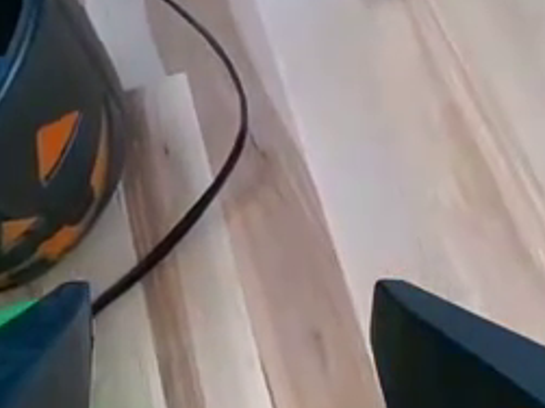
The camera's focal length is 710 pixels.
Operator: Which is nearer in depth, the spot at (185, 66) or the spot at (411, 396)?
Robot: the spot at (411, 396)
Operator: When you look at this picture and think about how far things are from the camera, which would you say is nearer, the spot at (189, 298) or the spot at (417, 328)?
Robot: the spot at (417, 328)
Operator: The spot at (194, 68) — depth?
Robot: 35.4cm
